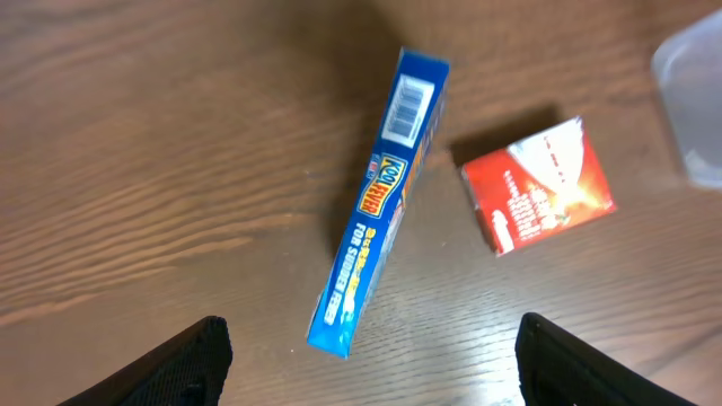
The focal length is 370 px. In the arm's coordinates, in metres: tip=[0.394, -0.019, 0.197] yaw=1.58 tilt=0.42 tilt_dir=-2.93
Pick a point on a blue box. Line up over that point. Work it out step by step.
Blue box: pixel (414, 107)
Spot straight below the gripper: (378, 257)
Offset right in the picture ≈ 0.018 m
Offset up in the picture ≈ 0.079 m
Picture right, in the arm's axes = (cos(yaw), sin(yaw)) = (cos(1.58), sin(1.58)) = (-0.009, 1.000)
Picture up, in the arm's axes = (-sin(yaw), cos(yaw)) = (-1.000, -0.009)
Move = offset right * picture right + offset up * picture up = 0.018 * (-0.009, 1.000) + 0.079 * (-1.000, -0.009) = (-0.079, 0.017) m
New position = tip + move = (0.394, -0.019) + (-0.079, 0.017) = (0.315, -0.002) m
Distance to move = sqrt((-0.079)^2 + 0.017^2) = 0.081 m
Lined up before the move (within 0.02 m)? 0.081 >= 0.02, so no
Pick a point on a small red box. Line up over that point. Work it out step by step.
Small red box: pixel (537, 182)
Spot straight below the gripper: (378, 257)
Offset right in the picture ≈ 0.106 m
Offset up in the picture ≈ 0.043 m
Picture right, in the arm's axes = (cos(yaw), sin(yaw)) = (cos(1.58), sin(1.58)) = (-0.009, 1.000)
Picture up, in the arm's axes = (-sin(yaw), cos(yaw)) = (-1.000, -0.009)
Move = offset right * picture right + offset up * picture up = 0.106 * (-0.009, 1.000) + 0.043 * (-1.000, -0.009) = (-0.044, 0.106) m
New position = tip + move = (0.394, -0.019) + (-0.044, 0.106) = (0.350, 0.087) m
Distance to move = sqrt((-0.044)^2 + 0.106^2) = 0.115 m
Lined up before the move (within 0.02 m)? 0.115 >= 0.02, so no
